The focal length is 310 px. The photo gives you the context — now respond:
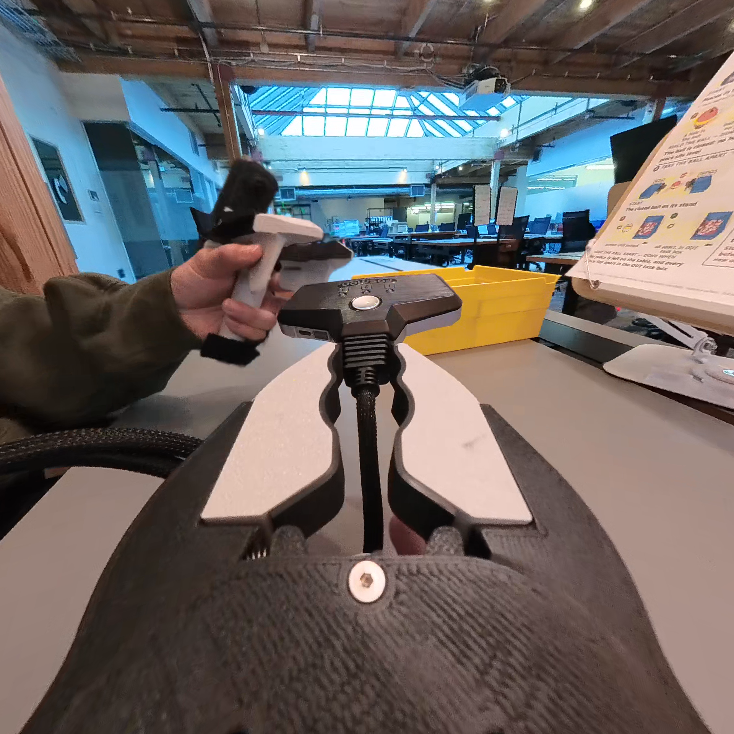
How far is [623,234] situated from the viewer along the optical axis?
0.382 meters

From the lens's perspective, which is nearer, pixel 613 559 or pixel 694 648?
pixel 613 559

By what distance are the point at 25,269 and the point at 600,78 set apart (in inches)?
299.77

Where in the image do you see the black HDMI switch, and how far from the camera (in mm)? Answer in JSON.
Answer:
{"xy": [369, 303], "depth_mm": 155}

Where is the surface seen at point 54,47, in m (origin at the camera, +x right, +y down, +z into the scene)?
(-3.509, -3.586, 3.462)

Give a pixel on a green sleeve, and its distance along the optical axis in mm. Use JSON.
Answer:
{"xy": [79, 337], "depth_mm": 281}

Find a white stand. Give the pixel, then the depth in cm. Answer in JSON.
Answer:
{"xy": [667, 369], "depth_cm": 38.4}

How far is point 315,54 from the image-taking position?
156.55 inches

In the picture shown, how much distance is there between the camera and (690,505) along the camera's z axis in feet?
0.670

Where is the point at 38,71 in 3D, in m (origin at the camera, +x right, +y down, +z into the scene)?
(-3.661, -3.286, 3.427)

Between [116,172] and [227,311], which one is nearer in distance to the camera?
[227,311]

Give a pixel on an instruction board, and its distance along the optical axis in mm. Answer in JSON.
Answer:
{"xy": [675, 198], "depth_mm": 340}

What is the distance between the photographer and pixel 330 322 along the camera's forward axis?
156 mm

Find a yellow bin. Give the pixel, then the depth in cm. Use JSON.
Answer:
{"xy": [476, 301], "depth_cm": 44.6}

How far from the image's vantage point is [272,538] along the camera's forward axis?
6.4 cm

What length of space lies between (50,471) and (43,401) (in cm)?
6.5

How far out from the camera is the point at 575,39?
4.200m

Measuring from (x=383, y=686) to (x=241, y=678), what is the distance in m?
0.019

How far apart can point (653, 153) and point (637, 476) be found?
1.365 ft

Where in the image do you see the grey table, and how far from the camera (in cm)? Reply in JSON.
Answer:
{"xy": [556, 437], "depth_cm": 27.6}

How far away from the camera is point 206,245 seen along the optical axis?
27.5cm

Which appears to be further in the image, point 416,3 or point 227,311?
point 416,3

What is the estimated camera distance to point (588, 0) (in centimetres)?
368.5
